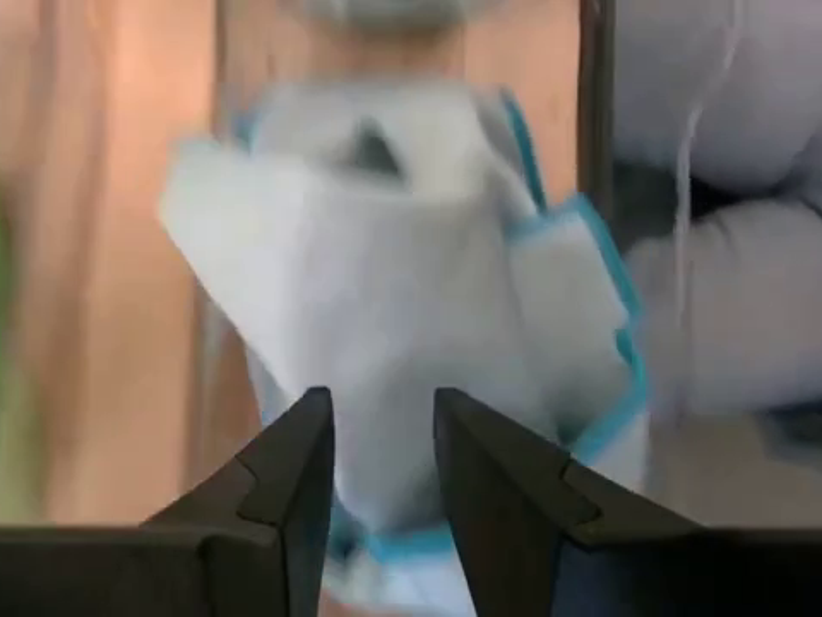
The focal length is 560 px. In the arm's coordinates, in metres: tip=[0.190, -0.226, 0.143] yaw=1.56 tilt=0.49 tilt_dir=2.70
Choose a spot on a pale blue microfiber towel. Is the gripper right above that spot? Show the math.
Pale blue microfiber towel: pixel (382, 292)
Spot straight below the gripper: (352, 402)
Error right in the picture: about 0.005 m
Error up in the picture: about 0.026 m
Picture right, in the arm's axes = (cos(yaw), sin(yaw)) = (cos(1.56), sin(1.56)) = (0.011, 1.000)
Picture up, in the arm's axes = (-sin(yaw), cos(yaw)) = (-1.000, 0.011)
Move = error right * picture right + error up * picture up = 0.005 * (0.011, 1.000) + 0.026 * (-1.000, 0.011) = (-0.026, 0.005) m
Target = tip + move = (0.190, -0.226) + (-0.026, 0.005) = (0.164, -0.221) m
Length of the move = sqrt((-0.026)^2 + 0.005^2) = 0.026 m
Lined up (within 0.02 m)? 0.026 >= 0.02, so no
